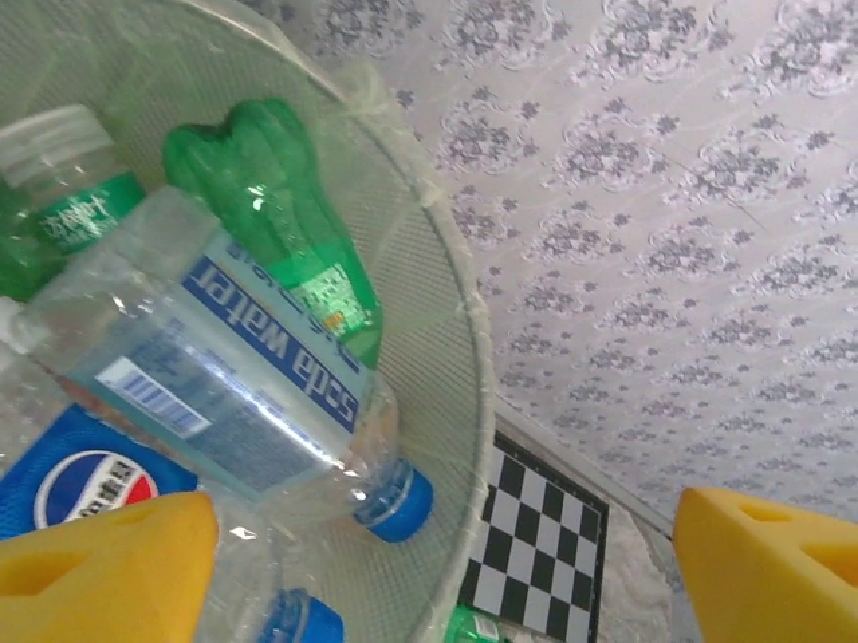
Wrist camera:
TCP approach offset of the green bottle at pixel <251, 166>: 14.3 cm
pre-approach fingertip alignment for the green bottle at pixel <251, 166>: 7.5 cm left, 3.8 cm up
